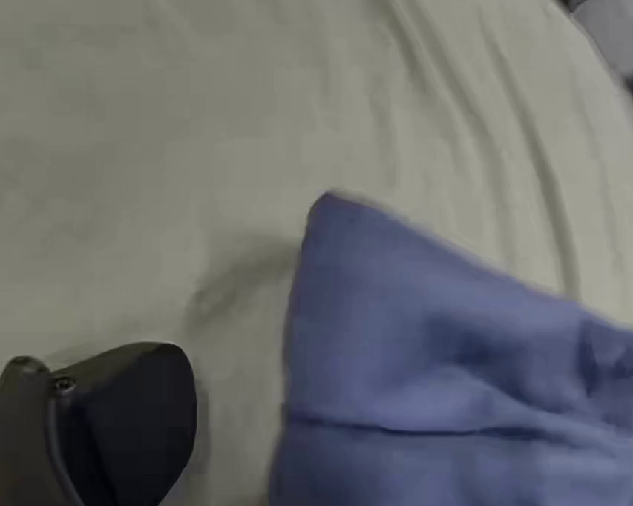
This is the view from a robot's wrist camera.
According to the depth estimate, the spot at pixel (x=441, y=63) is 309 mm from the camera.
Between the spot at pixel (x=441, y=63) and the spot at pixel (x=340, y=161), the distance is 170 mm.
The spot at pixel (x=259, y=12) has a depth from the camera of 204 mm.
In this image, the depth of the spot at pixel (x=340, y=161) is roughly 211 mm.
